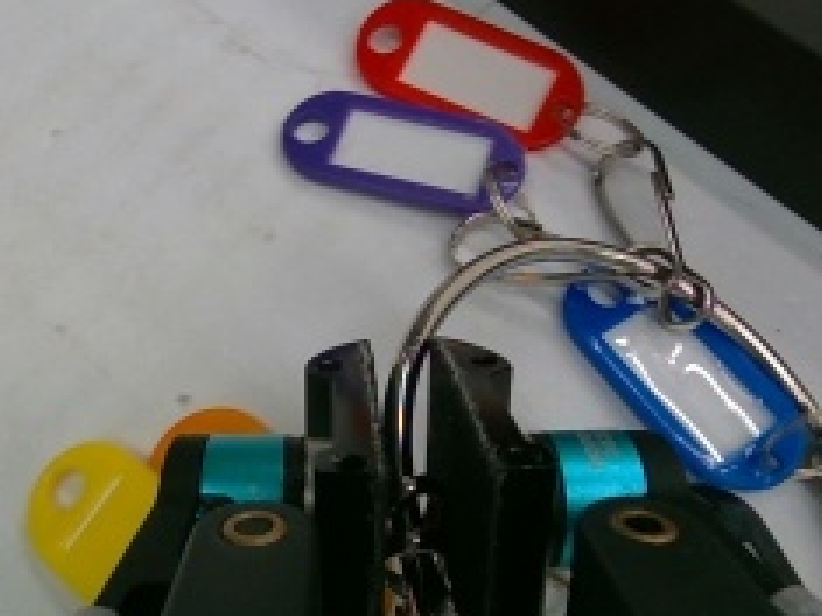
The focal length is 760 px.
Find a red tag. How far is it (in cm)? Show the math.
Position in the image: (473, 68)
Endpoints: (363, 30), (582, 113)
Size in pixels = sqrt((582 - 363)^2 + (113 - 30)^2) = 234 px
Physical size ≈ 4.8 cm
Distance = focal length * physical size / size in pixels = 760 * 4.8 / 234 = 15.6 cm
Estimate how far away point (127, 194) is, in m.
0.148
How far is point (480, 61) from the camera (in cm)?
15.4
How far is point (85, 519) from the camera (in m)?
0.120
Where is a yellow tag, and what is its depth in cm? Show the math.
Position in the image: (89, 512)
Endpoints: (52, 565), (123, 449)
Size in pixels = sqrt((123 - 52)^2 + (565 - 449)^2) = 136 px
Physical size ≈ 2.1 cm
Distance = focal length * physical size / size in pixels = 760 * 2.1 / 136 = 11.7 cm
